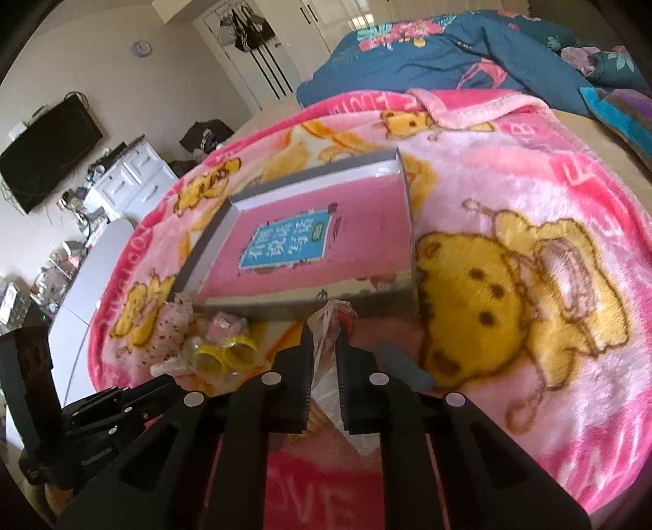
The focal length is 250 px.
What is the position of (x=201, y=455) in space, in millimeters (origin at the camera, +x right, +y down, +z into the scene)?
(-35, 54, 50)

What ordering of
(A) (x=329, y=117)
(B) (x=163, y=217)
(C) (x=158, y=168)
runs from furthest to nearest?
(C) (x=158, y=168)
(B) (x=163, y=217)
(A) (x=329, y=117)

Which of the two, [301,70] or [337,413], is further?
[301,70]

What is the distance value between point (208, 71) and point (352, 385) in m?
3.465

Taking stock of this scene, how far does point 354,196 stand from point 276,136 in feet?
1.267

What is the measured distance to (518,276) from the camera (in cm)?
16.4

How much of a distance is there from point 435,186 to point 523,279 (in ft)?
0.523

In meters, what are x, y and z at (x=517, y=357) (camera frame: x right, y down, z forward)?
(0.137, 0.063, 0.129)

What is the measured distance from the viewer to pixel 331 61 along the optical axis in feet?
1.752

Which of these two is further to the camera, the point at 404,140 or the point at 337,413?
the point at 404,140

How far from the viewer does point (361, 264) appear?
248 millimetres

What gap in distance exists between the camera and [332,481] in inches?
5.20

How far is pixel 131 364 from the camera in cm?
30.8

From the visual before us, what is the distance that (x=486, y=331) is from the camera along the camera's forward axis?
0.155m

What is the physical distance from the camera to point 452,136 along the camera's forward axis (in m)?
0.315

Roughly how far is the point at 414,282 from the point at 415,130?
33.7 cm

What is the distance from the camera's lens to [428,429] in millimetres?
65

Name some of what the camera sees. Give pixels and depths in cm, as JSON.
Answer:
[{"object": "white dresser", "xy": [131, 179], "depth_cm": 112.6}]
